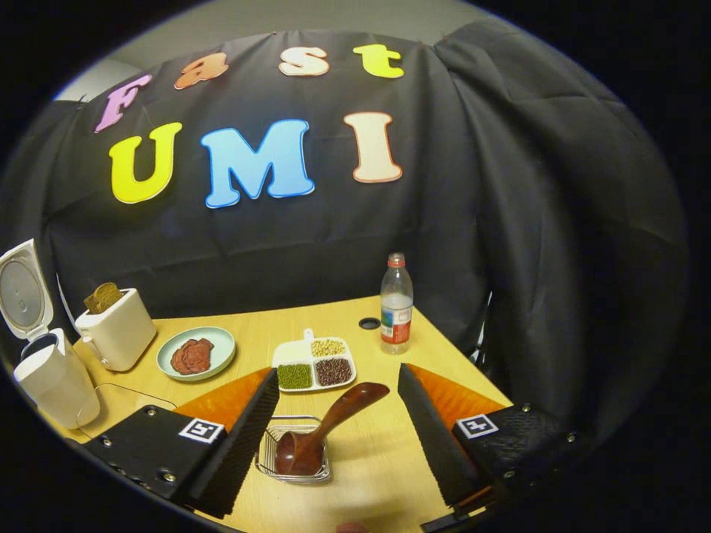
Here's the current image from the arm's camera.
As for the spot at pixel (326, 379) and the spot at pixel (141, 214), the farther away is the spot at pixel (141, 214).
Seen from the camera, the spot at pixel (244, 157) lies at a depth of 60.4 centimeters.
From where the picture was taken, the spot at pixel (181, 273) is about 64.1 centimeters away.
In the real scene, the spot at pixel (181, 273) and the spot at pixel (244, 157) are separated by 48.3 centimeters, point to point.
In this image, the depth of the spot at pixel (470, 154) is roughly 64.5 centimeters.
